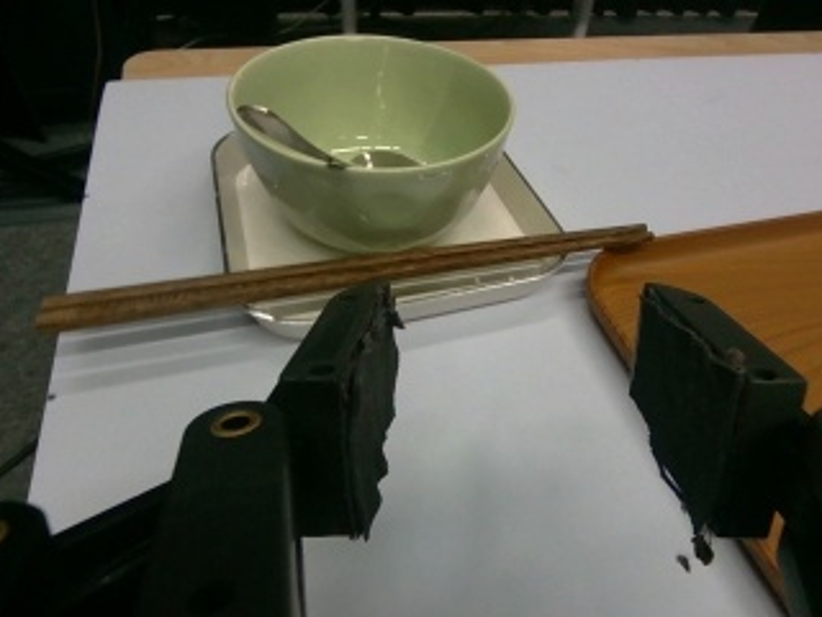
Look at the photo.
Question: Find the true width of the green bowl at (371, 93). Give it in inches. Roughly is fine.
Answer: 4 in

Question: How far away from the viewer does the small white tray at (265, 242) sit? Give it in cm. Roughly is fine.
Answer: 26 cm

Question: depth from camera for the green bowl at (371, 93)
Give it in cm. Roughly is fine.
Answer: 29 cm

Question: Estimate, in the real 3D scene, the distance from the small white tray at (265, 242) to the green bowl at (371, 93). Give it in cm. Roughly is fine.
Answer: 10 cm

